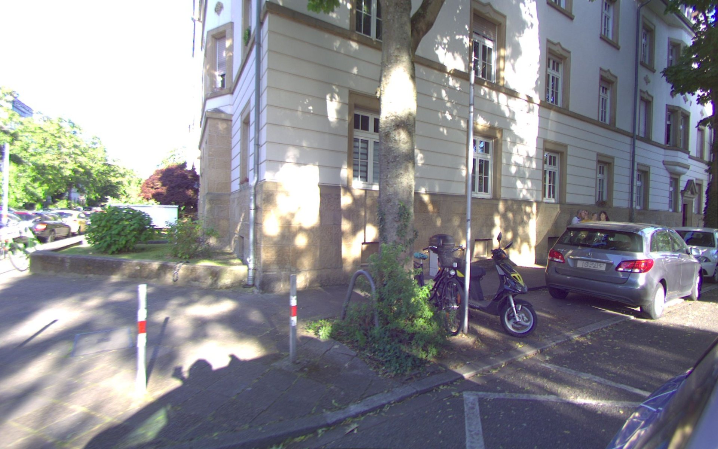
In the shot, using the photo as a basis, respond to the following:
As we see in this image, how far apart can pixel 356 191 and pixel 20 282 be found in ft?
22.2

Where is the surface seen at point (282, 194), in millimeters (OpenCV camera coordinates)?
(-1345, -457, 6922)

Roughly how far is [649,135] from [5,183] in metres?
59.8

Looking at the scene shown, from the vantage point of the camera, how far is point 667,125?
18.0 meters

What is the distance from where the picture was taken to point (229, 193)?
450 inches

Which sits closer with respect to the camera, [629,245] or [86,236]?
[629,245]

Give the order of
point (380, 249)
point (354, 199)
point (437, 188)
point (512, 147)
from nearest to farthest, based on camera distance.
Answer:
point (380, 249)
point (354, 199)
point (437, 188)
point (512, 147)

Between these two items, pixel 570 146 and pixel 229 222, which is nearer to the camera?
pixel 229 222

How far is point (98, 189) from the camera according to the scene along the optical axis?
6337 centimetres

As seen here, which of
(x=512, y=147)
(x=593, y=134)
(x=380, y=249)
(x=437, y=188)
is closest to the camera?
(x=380, y=249)

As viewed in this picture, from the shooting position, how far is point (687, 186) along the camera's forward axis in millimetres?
19851

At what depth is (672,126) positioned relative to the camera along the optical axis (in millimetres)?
21087

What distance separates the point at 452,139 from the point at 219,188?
6.97 metres

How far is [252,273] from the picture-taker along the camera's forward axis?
7.15 m

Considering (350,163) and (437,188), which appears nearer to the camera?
(350,163)

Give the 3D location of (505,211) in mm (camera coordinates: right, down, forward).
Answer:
(4389, -255, 10805)

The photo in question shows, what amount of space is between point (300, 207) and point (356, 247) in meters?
1.51

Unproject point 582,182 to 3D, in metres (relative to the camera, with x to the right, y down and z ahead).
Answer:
(8.30, -1.31, 13.48)

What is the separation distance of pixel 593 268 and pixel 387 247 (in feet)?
14.6

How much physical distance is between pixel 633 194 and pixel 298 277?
52.1ft

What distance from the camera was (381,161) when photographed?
487cm

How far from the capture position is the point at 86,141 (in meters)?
51.3

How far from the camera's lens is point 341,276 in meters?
7.62
